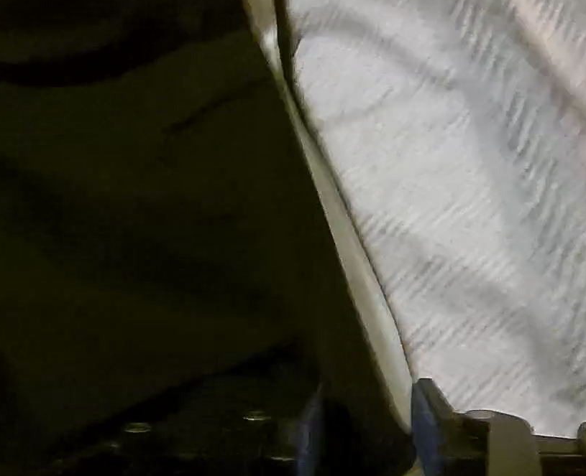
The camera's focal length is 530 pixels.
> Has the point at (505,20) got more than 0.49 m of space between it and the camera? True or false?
False.
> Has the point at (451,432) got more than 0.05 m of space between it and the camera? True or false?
True.
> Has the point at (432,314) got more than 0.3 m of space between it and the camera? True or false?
False.
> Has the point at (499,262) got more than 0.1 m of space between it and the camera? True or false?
True.
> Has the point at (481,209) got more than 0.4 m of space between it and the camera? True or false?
False.
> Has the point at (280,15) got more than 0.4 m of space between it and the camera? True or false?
False.
